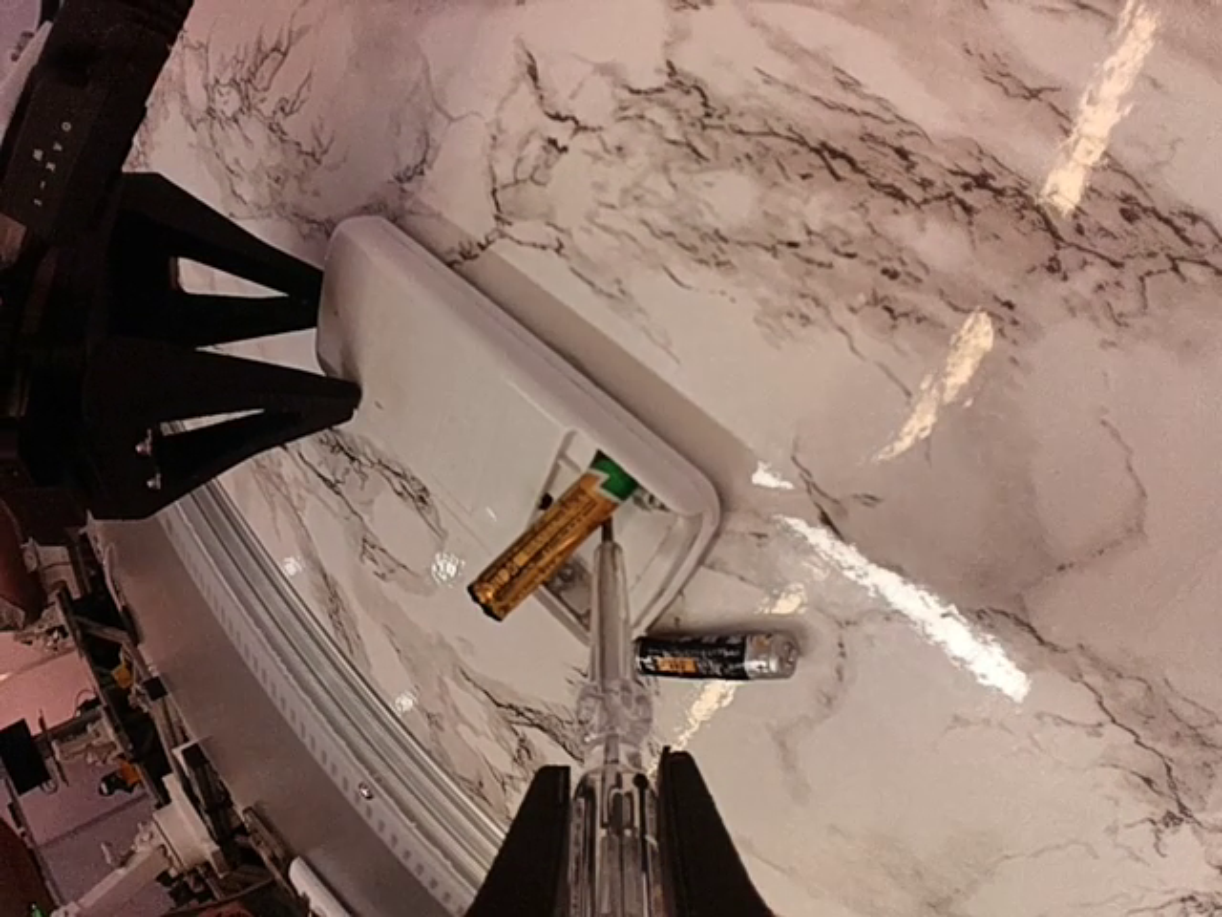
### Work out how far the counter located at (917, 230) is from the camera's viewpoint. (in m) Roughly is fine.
0.10 m

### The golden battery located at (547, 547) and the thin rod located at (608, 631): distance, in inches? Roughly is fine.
1 in

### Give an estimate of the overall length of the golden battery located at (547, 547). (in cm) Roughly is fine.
4 cm

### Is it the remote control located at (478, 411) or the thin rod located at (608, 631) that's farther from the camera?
the remote control

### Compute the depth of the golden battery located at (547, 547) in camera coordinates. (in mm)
132 mm

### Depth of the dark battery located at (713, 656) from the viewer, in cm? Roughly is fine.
14 cm

